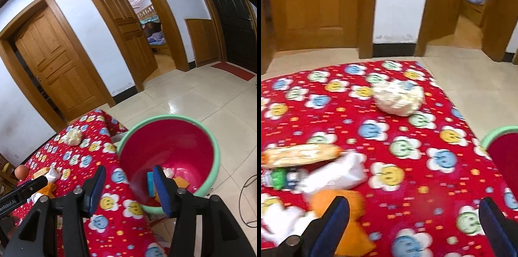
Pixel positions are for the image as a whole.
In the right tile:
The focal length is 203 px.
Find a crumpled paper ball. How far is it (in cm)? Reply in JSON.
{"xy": [397, 97], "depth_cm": 25.9}
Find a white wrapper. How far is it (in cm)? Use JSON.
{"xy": [339, 173], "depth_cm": 18.9}
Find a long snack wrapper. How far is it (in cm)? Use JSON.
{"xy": [301, 155], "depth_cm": 18.5}
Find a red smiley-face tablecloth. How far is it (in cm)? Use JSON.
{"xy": [438, 132], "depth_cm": 28.5}
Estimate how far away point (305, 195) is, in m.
0.173
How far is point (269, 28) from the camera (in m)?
1.204
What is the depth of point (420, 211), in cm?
20.7
